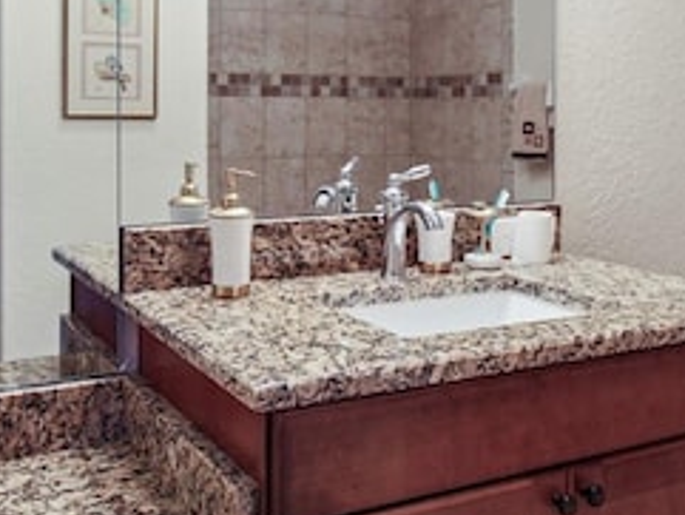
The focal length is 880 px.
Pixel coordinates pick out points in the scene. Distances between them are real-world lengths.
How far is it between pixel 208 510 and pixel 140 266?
488 millimetres

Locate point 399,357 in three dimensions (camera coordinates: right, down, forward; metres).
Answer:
(0.07, 0.12, 1.16)

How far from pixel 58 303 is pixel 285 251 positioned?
419 millimetres

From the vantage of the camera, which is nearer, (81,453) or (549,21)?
(81,453)

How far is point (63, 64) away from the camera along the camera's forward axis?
1.42 meters

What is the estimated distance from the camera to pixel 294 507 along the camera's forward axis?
1.10m

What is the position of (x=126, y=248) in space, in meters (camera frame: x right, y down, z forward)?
(-0.36, -0.02, 1.46)

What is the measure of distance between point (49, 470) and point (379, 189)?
0.81 meters

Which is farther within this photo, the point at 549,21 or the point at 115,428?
the point at 549,21

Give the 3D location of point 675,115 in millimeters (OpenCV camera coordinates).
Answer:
(809, -355, 2171)

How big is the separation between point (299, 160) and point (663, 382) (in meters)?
0.74

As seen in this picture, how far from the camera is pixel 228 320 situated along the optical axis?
1.33m

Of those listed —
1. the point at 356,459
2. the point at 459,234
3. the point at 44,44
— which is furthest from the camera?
the point at 459,234

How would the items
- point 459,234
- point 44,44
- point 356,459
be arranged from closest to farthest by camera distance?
point 356,459
point 44,44
point 459,234

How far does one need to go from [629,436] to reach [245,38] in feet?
3.06

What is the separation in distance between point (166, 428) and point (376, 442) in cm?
32

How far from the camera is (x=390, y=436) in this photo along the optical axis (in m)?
1.16

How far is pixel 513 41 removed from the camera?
6.24 feet

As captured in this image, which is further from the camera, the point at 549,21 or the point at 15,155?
the point at 549,21

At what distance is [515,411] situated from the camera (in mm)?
1264

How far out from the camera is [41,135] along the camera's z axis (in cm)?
143

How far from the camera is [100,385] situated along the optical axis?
4.72ft

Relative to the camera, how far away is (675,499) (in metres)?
1.46
